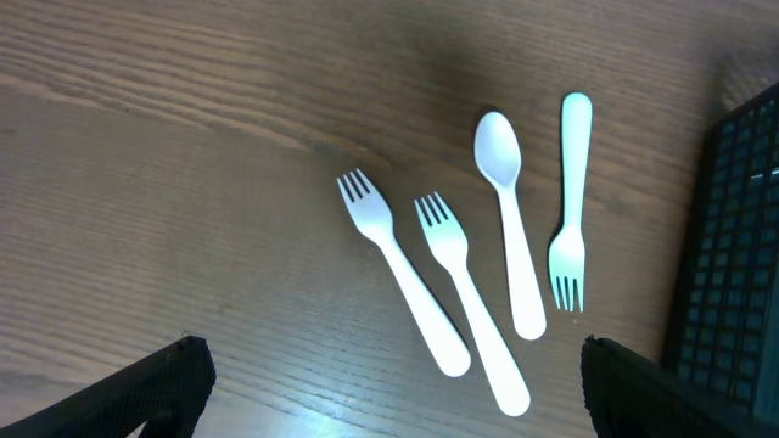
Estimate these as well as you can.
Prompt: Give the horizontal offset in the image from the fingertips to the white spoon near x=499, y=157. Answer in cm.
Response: Right: 8.0 cm

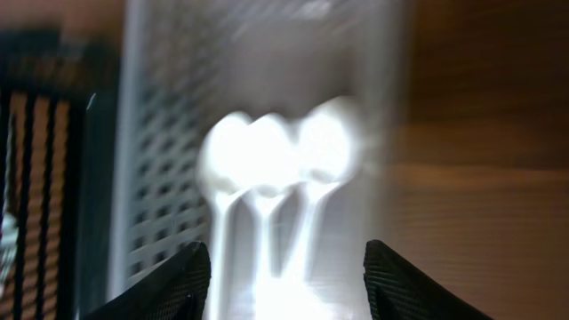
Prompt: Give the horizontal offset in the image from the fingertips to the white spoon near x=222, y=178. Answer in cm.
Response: Left: 4.4 cm

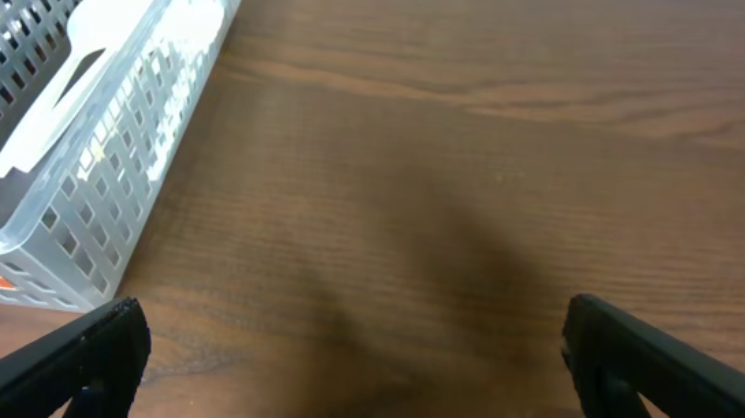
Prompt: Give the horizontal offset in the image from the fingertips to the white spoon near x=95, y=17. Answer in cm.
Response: Left: 18.3 cm

